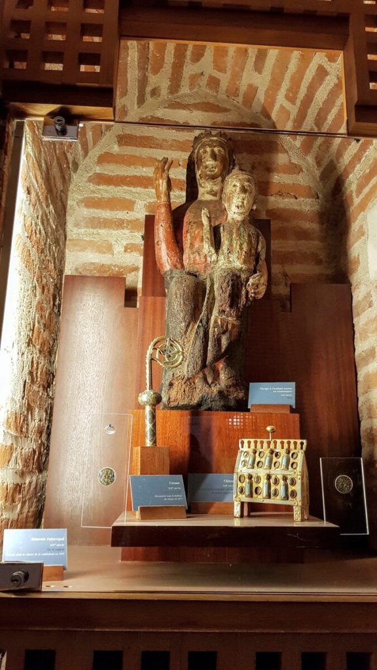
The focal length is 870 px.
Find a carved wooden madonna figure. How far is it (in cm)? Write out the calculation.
Position in the image: (209, 275)
Edges: (207, 408), (211, 133)
Apparent span = √((211 − 207)² + (408 − 133)²) = 275 px
Physical span ≈ 82.8 cm
Distance = focal length × physical span ÷ apparent span = 870 × 82.8 ÷ 275 = 261.9 cm
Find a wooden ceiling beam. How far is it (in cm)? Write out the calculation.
Position in the image: (234, 27)
Edges: (119, 21), (347, 33)
Apparent span = √((347 − 119)² + (33 − 21)²) = 228 px
Physical span ≈ 56.3 cm
Distance = focal length × physical span ÷ apparent span = 870 × 56.3 ÷ 228 = 214.8 cm
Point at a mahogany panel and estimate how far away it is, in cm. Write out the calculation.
Position in the image: (88, 394)
Edges: (71, 541), (103, 278)
Apparent span = √((103 − 71)² + (541 − 278)²) = 265 px
Physical span ≈ 85.7 cm
Distance = focal length × physical span ÷ apparent span = 870 × 85.7 ÷ 265 = 281.4 cm
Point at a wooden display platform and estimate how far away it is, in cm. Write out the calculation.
Position in the image: (226, 532)
Edges: (111, 532), (339, 532)
Apparent span = 339 − 111 = 228 px
Physical span ≈ 54.7 cm
Distance = focal length × physical span ÷ apparent span = 870 × 54.7 ÷ 228 = 208.7 cm
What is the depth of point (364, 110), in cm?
208.8
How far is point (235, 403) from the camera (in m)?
2.514
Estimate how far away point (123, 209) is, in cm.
308.1
